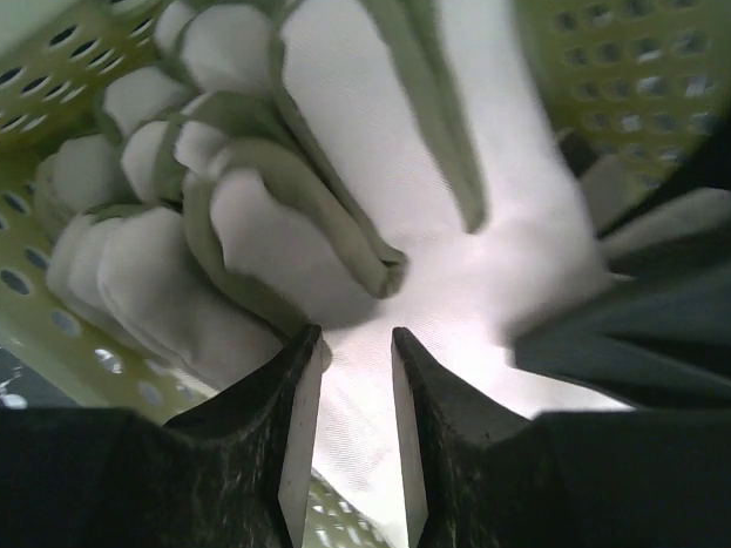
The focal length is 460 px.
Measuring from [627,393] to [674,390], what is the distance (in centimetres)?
1.3

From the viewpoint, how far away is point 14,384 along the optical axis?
168 millimetres

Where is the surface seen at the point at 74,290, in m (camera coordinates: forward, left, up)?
(0.116, 0.075, -0.004)

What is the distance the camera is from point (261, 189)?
0.126 m

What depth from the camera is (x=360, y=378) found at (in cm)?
16.8

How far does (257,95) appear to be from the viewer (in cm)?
13.1

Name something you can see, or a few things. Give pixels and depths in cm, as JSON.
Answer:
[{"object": "gloves", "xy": [461, 228], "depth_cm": 15.4}]

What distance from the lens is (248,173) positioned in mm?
124

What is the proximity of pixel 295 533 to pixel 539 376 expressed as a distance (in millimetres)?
118

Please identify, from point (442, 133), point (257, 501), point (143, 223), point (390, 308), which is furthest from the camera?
point (390, 308)

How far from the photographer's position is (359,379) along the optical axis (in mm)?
168

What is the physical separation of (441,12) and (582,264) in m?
0.094

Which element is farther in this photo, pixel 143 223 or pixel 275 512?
pixel 143 223

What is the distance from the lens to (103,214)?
0.396 ft

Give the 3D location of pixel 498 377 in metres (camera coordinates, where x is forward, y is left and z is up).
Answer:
(0.179, -0.051, -0.040)

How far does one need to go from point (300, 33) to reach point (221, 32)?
23mm

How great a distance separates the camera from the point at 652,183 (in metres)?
0.194

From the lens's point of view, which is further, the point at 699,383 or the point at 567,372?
the point at 567,372
